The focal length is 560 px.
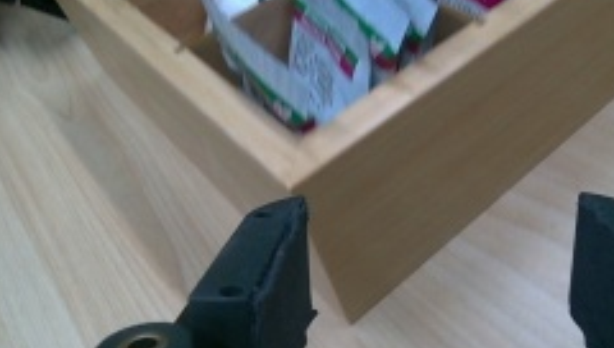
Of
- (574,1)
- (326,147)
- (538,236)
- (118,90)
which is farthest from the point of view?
(118,90)

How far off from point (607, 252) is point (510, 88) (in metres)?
0.10

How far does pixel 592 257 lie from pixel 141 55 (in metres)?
0.16

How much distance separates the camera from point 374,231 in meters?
0.17

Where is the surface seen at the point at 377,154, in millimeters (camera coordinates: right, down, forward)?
(20, -5, 153)

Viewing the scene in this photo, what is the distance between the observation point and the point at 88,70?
1.131 feet

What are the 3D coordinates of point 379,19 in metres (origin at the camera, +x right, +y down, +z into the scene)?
(0.021, -0.044, 0.160)

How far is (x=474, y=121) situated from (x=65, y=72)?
26.2 centimetres

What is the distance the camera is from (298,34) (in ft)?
0.67

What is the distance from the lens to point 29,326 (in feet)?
0.75

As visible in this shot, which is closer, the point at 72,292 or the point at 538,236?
the point at 538,236

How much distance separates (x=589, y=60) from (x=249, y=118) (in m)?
0.13

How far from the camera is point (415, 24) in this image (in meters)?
0.16

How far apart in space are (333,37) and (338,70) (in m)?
0.01

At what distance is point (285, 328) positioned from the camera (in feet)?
0.27

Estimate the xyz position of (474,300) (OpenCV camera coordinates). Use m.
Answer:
(0.058, 0.044, 0.184)

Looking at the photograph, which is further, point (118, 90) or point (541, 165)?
point (118, 90)

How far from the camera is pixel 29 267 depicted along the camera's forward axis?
250 mm

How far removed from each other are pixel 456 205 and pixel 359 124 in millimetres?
63

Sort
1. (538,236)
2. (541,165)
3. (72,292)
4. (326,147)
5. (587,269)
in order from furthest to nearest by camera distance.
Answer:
(72,292), (541,165), (538,236), (326,147), (587,269)

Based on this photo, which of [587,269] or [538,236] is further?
[538,236]

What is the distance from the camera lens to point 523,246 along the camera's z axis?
193 millimetres

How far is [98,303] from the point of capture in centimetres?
22.7
